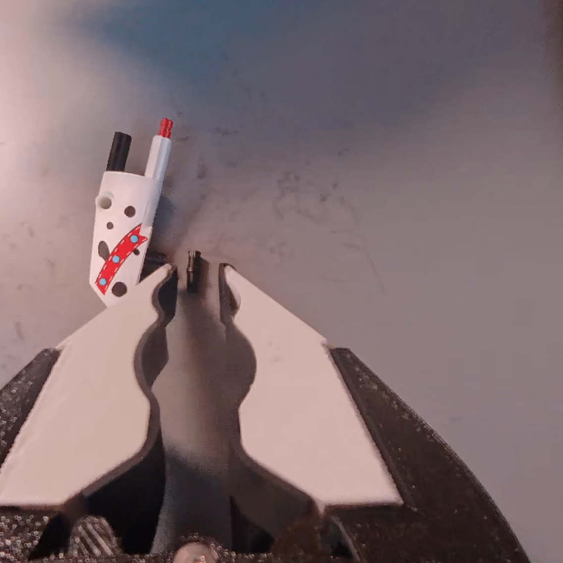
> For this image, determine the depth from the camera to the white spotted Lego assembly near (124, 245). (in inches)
5.6
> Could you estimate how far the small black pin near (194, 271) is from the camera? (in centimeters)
15.5
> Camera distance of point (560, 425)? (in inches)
6.7
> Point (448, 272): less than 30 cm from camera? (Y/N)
Y
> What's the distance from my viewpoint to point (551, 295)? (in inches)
7.4
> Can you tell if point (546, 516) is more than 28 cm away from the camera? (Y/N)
N
